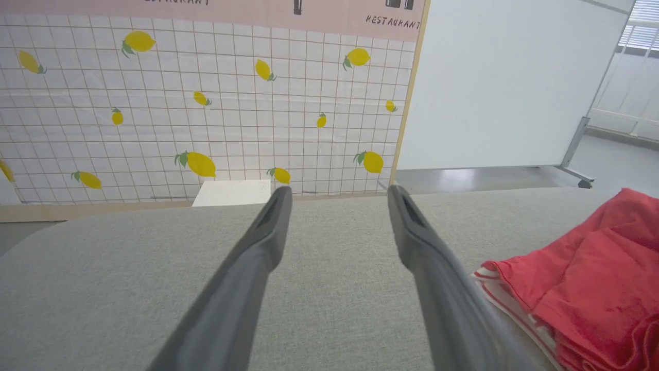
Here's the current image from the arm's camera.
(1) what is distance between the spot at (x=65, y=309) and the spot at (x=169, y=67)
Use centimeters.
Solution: 65.3cm
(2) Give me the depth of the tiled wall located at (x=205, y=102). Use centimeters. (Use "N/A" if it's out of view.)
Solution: 73.2cm
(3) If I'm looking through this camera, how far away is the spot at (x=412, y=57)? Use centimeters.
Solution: 79.5cm
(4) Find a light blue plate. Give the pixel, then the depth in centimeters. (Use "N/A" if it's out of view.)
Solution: N/A
